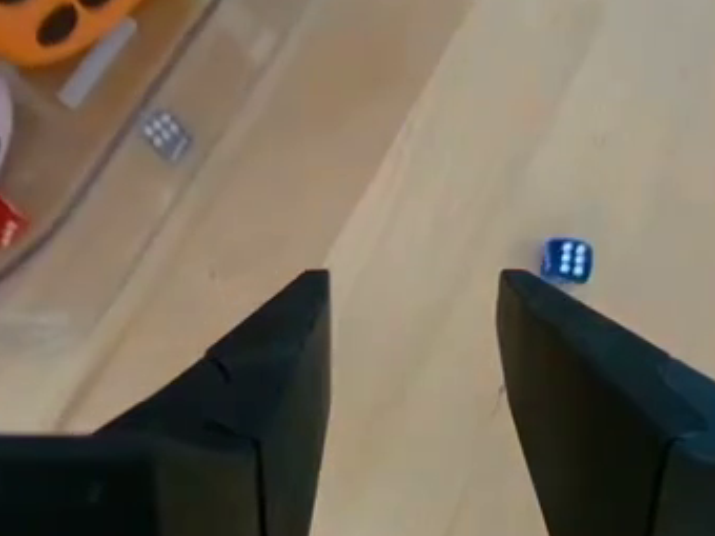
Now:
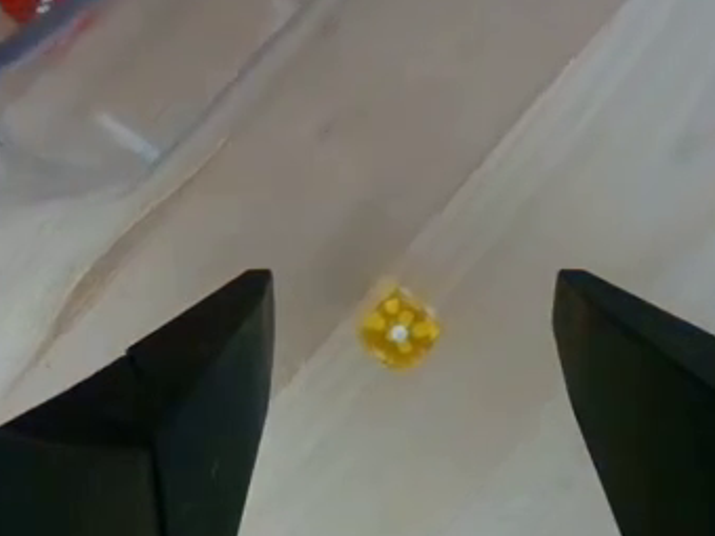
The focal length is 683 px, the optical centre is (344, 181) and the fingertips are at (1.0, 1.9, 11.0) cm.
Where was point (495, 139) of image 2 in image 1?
[316, 261]
